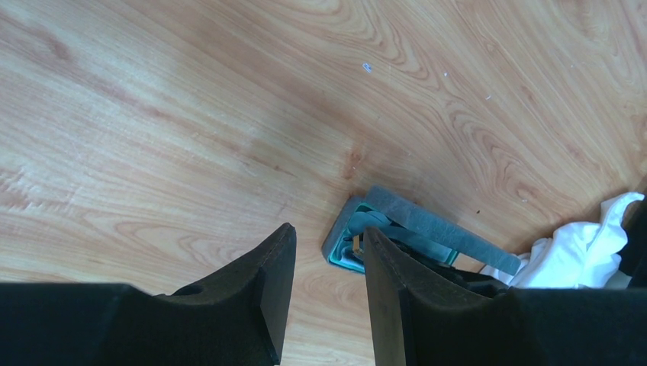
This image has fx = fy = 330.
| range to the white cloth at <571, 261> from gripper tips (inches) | 17 |
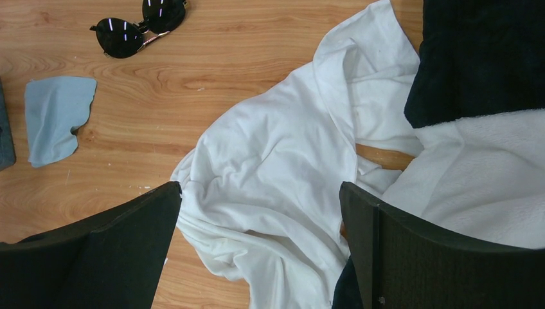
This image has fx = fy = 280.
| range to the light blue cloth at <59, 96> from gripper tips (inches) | 17 |
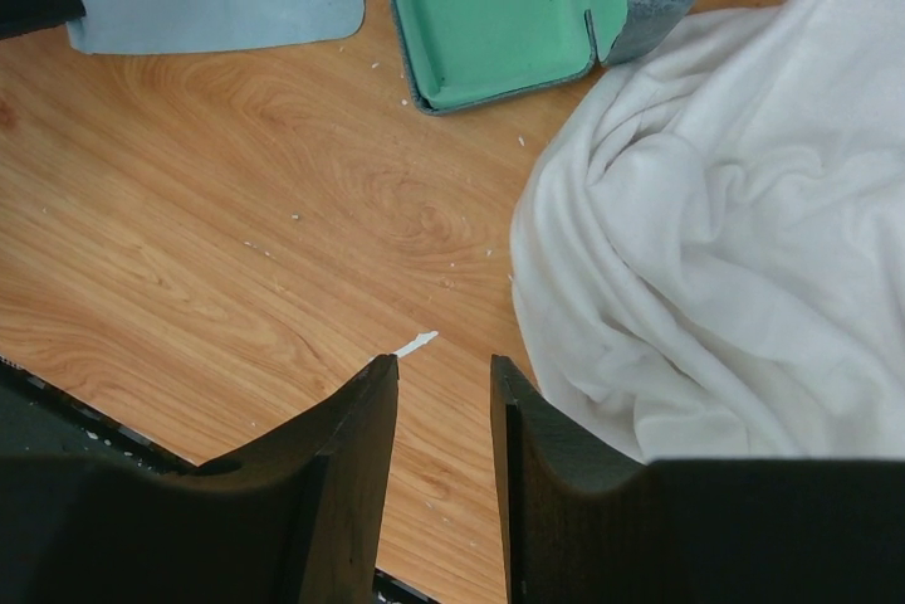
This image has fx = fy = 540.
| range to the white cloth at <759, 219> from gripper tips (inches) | 5 |
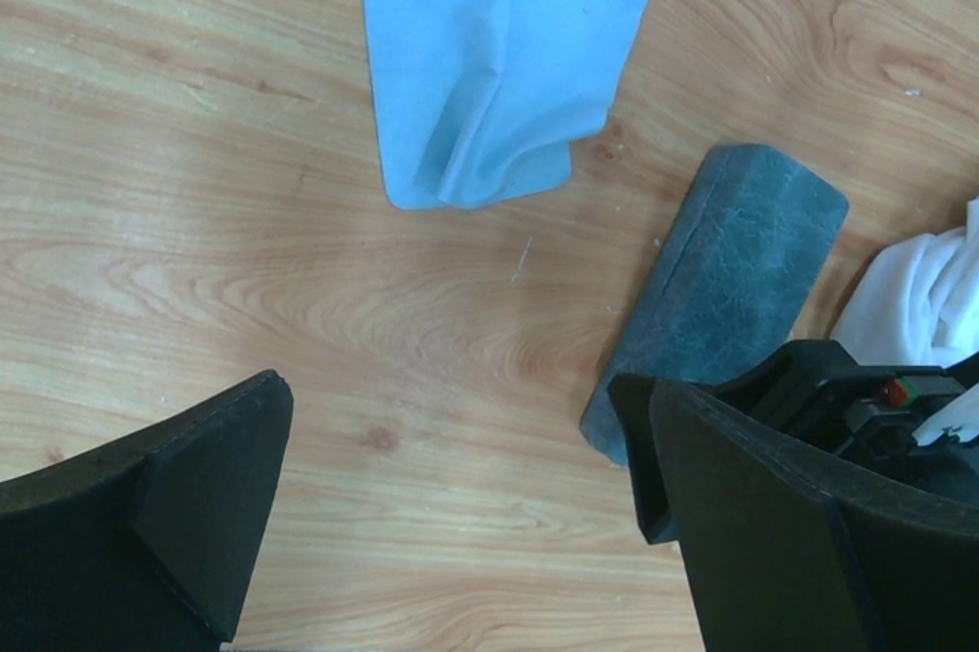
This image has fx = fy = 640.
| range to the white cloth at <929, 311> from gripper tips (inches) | 12 |
